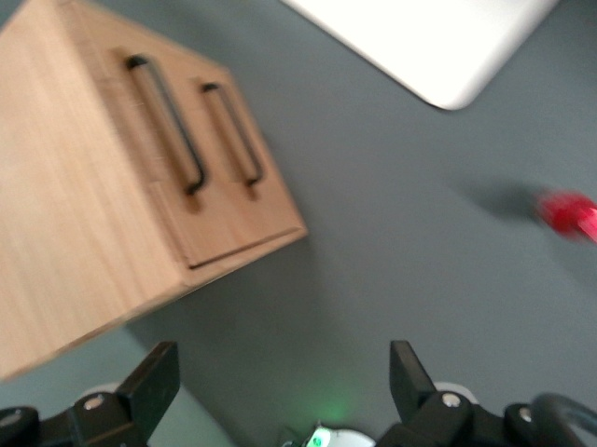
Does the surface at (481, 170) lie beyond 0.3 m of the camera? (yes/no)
Yes.
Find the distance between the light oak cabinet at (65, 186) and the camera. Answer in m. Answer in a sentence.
Judging by eye, the light oak cabinet at (65, 186) is 0.375 m from the camera.
